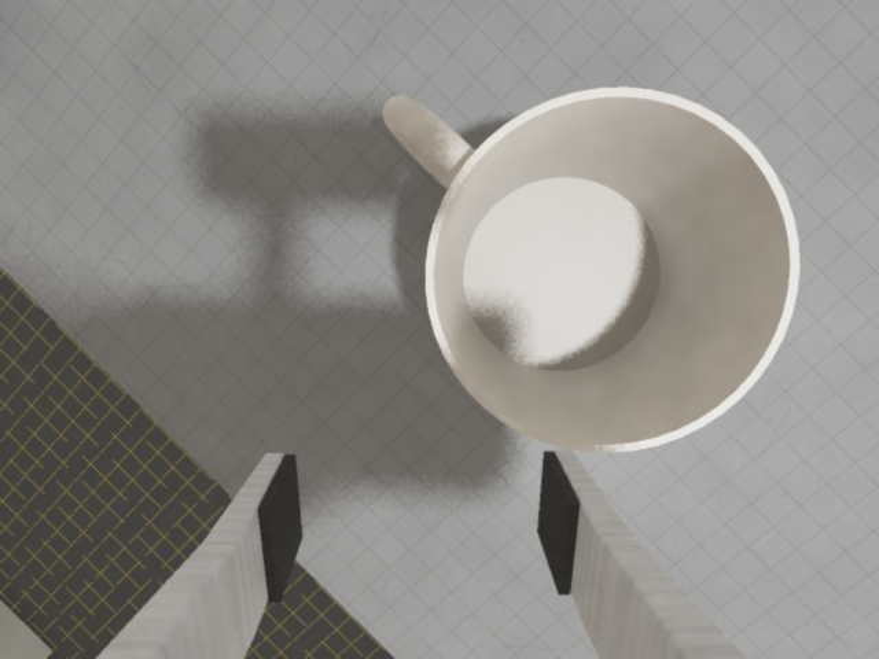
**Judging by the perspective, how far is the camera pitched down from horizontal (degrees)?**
81

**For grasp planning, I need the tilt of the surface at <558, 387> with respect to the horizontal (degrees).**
85

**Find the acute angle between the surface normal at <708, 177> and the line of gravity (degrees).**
88

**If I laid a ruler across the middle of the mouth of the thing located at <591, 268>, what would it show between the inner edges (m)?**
0.092

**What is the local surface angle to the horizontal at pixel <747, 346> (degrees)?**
90

